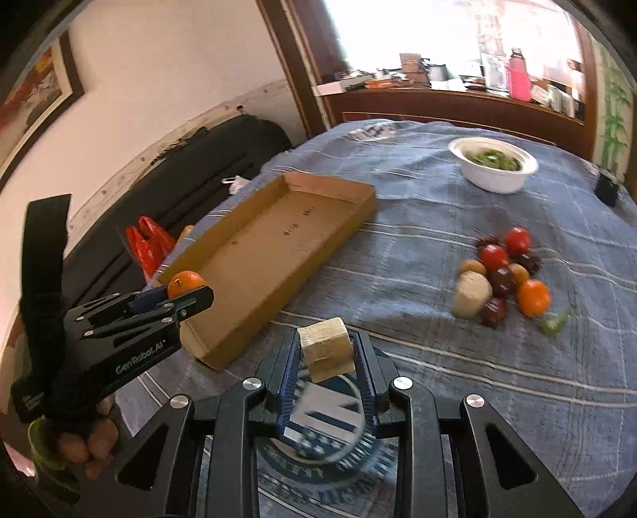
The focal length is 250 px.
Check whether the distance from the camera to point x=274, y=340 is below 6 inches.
No
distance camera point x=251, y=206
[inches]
15.9
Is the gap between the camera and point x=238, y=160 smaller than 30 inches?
No
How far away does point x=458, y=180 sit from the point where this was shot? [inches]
13.0
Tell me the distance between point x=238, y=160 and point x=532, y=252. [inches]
50.3
